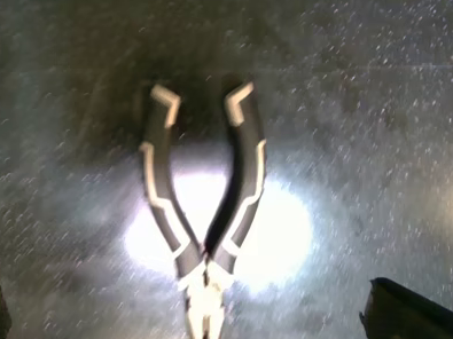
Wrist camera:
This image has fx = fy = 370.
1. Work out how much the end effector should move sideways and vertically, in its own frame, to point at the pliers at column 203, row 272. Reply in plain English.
Move 0.8 cm to the right and 5.5 cm down.
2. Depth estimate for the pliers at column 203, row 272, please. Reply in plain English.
About 18.7 cm from the camera.
